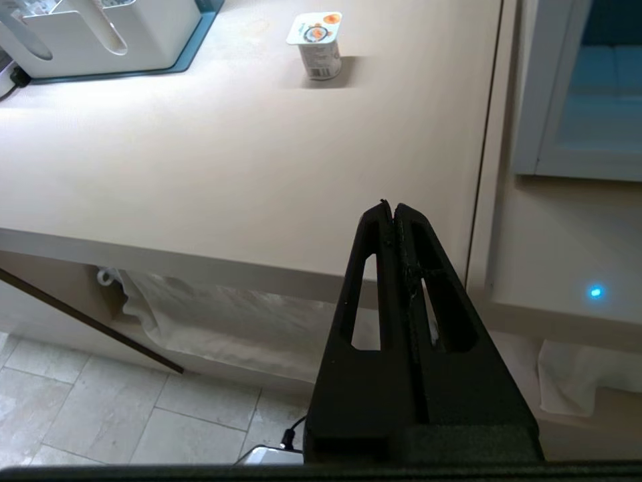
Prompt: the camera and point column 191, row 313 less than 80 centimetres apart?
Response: Nope.

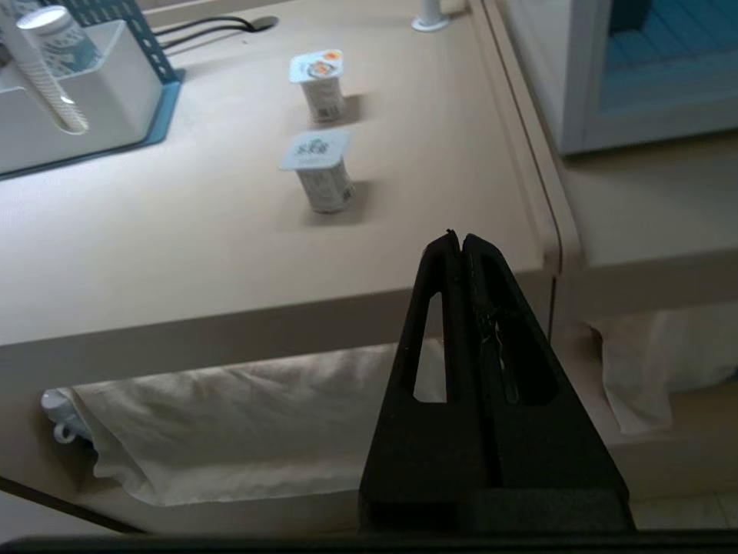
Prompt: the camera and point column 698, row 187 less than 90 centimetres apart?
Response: Yep.

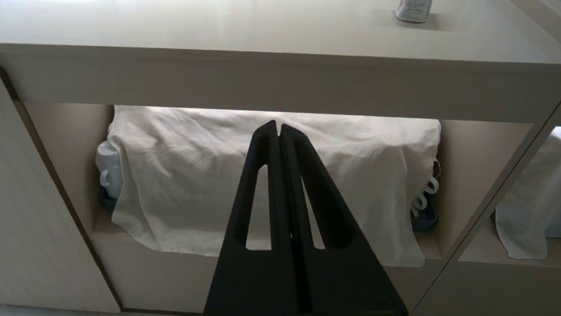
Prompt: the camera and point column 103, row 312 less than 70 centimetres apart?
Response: Nope.

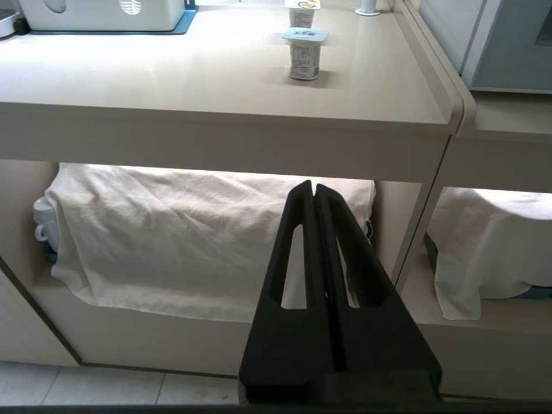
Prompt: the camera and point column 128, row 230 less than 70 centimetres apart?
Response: Nope.

